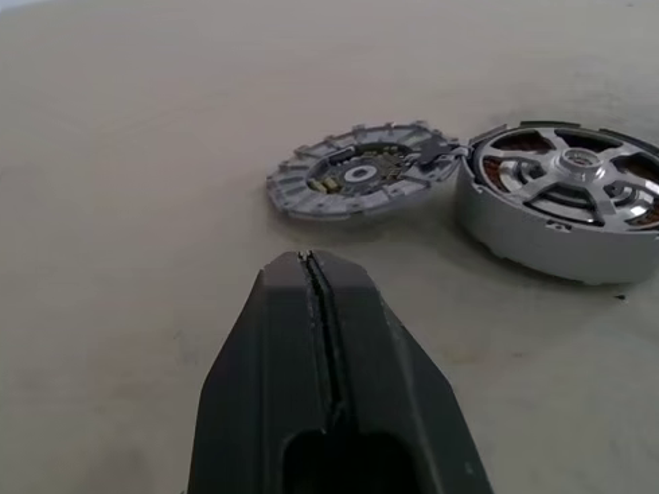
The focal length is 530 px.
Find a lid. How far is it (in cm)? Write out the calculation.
Location: (369, 170)
Edges: (266, 186), (466, 154)
Size in pixels = √((466 − 266)² + (186 − 154)²) = 203 px
Physical size ≈ 9.0 cm
Distance from the camera = focal length × physical size ÷ size in pixels = 530 × 9.0 ÷ 203 = 23.5 cm
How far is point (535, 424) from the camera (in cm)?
15.1
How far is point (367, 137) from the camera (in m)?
0.275
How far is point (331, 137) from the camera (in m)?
0.282
